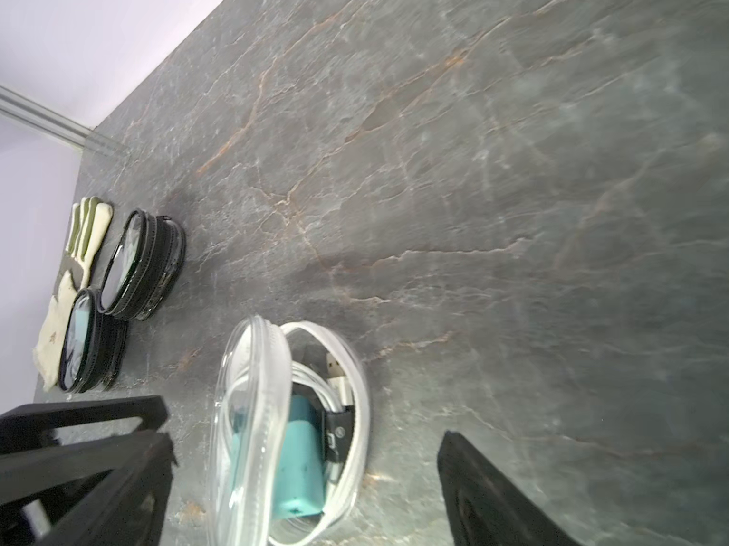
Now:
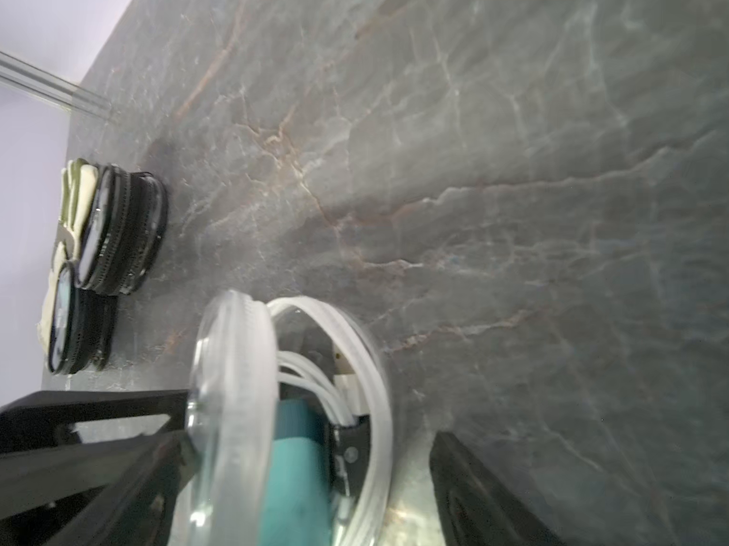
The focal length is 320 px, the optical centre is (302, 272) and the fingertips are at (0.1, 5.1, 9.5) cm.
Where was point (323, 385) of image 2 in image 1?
[321, 384]
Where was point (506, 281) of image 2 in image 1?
[441, 313]
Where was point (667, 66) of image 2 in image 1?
[522, 192]
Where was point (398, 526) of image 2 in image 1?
[373, 486]
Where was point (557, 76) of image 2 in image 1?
[468, 188]
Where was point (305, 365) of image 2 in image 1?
[307, 371]
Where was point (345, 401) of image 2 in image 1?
[336, 396]
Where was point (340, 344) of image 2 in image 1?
[335, 356]
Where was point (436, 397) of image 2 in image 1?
[398, 391]
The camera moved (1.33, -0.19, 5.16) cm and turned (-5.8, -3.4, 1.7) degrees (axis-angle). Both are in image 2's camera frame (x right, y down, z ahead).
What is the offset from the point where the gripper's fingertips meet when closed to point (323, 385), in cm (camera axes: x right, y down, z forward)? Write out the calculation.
In image 1: (321, 384)
Lens distortion: small
With the camera's turn undone = (321, 384) rotated by (5.8, 3.4, -1.7) degrees = (342, 348)
Shift in y = 348 - 385 = -37 px
Pixels from centre = 348 - 272 = 76 px
Depth = (focal length * move down - pixels from centre * move ahead) / shift = (320 * (-0.19) - 76 * 5.16) / (-37) = (-60.8 - 392.16) / (-37) = -452.96 / (-37) = 12.2 cm
Right of the camera ≈ 0.8 cm
Down from the camera ≈ 4.0 cm
From the fingertips = (right, down, depth) - fingertips = (0.8, 4.0, 12.2) - (0.1, 5.1, 9.5) = (0.7, -1.1, 2.7) cm
Is that point where the fingertips would close? no
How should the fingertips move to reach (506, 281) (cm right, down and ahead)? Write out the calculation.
In image 1: (441, 313)
Lens distortion: small
With the camera's turn undone = (441, 313) rotated by (5.8, 3.4, -1.7) degrees = (464, 277)
Shift in x = 464 - 506 = -42 px
Pixels from centre = 464 - 302 = 162 px
Depth = (focal length * move right - pixels from centre * move ahead) / shift = (320 * 1.33 - 162 * 5.16) / (-42) = (425.6 - 835.92) / (-42) = -410.32 / (-42) = 9.8 cm
Right of the camera = (x - centre x) * depth / focal length = (506 - 302) * 9.8 / 320 = 6.2 cm
Down from the camera = (y - centre y) * depth / focal length = (281 - 272) * 9.8 / 320 = 0.3 cm
From the fingertips = (right, down, depth) - fingertips = (6.2, 0.3, 9.8) - (0.1, 5.1, 9.5) = (6.1, -4.8, 0.3) cm
Is that point where the fingertips would close? no
